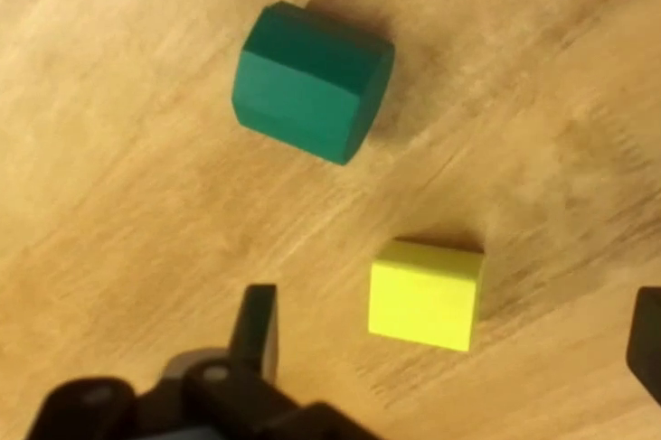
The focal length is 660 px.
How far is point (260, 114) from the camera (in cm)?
19.5
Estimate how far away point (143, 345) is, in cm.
30.5
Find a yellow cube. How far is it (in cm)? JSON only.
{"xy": [424, 298], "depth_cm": 21.3}
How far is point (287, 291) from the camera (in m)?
0.266
